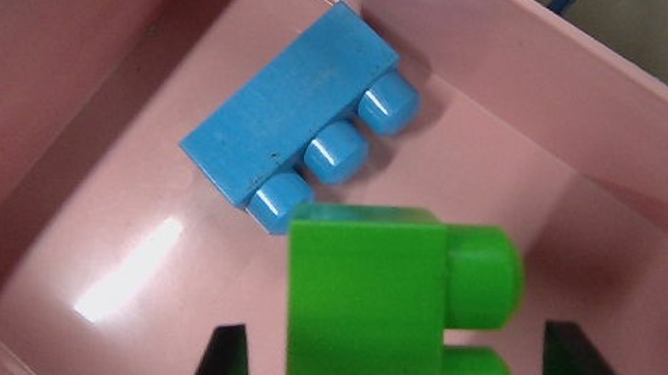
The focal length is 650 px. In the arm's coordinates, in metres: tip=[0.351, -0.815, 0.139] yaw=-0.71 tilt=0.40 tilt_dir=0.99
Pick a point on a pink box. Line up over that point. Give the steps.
Pink box: at (73, 260)
Going straight down, the gripper lands at: (393, 351)
Gap right in the image ≈ -0.146 m
Gap up in the image ≈ 0.034 m
Image right, in the arm's axes = (cos(yaw), sin(yaw)) = (cos(-0.71), sin(-0.71)) = (0.758, -0.652)
Image up, in the arm's axes = (-sin(yaw), cos(yaw)) = (0.652, 0.758)
Move = gap right × image right + gap up × image up = -0.146 × (0.758, -0.652) + 0.034 × (0.652, 0.758) = (-0.088, 0.121) m
Target = tip + move = (0.351, -0.815) + (-0.088, 0.121) = (0.263, -0.694) m
Length of the move = √((-0.088)² + 0.121²) = 0.150 m
Already lined up (within 0.02 m)? 0.150 ≥ 0.02, so no
